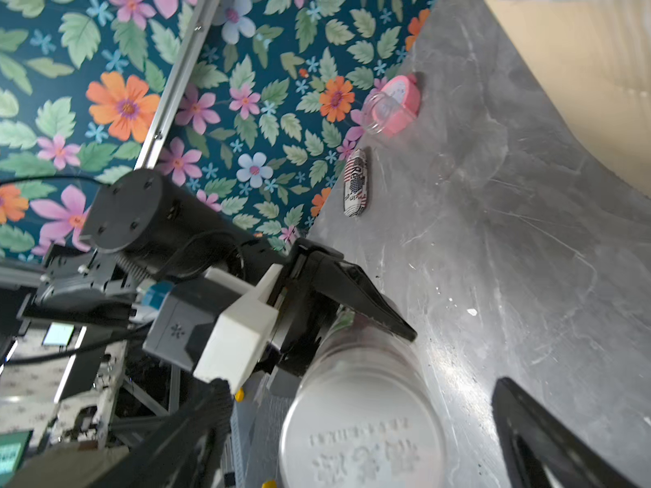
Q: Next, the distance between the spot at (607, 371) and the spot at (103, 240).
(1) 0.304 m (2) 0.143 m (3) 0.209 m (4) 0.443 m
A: 4
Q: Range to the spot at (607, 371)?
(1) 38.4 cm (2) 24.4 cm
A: 2
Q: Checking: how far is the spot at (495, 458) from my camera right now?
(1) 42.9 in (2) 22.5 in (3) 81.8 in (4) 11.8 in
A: 4
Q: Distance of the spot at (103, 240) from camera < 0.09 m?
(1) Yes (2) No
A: 2
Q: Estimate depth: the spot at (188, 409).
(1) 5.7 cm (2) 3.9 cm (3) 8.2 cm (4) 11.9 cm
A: 3
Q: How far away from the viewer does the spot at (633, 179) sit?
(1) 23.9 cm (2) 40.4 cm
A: 1
